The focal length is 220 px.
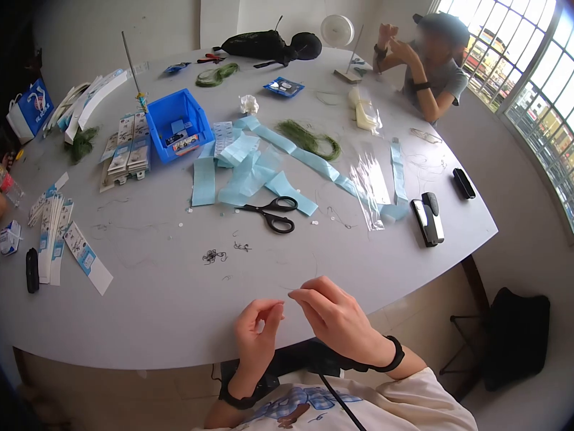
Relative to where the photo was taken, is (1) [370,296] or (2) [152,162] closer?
(1) [370,296]

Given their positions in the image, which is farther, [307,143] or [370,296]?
[307,143]

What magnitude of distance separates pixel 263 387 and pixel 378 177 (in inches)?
20.15

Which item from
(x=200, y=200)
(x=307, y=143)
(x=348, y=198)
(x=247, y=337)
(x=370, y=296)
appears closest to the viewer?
(x=247, y=337)

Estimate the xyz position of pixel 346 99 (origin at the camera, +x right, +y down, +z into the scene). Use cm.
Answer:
(19.8, -40.0, 65.7)

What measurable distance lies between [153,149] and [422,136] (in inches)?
33.36

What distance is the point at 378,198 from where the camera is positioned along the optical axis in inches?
18.19

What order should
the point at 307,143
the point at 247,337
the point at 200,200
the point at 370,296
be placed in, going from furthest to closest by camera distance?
the point at 307,143 > the point at 200,200 > the point at 370,296 > the point at 247,337

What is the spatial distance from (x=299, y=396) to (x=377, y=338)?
164 millimetres

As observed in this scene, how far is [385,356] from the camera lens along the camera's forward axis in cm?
23.0

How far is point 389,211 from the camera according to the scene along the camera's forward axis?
0.449 metres

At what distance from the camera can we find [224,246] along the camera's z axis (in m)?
0.366

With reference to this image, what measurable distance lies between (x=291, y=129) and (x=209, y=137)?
0.206m

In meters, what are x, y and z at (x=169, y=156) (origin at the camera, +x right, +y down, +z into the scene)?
(-0.246, -0.122, 0.398)

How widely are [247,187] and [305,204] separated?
0.382ft

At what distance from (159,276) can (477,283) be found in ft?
6.282

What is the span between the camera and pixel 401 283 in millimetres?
369

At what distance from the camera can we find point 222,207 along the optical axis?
0.400 meters

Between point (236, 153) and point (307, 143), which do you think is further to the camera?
point (307, 143)

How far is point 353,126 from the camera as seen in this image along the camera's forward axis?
1.921 feet

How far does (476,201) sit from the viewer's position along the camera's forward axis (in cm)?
53.0

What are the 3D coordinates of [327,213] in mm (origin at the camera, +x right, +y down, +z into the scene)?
(80, -4, 426)

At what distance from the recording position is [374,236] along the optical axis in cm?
41.5
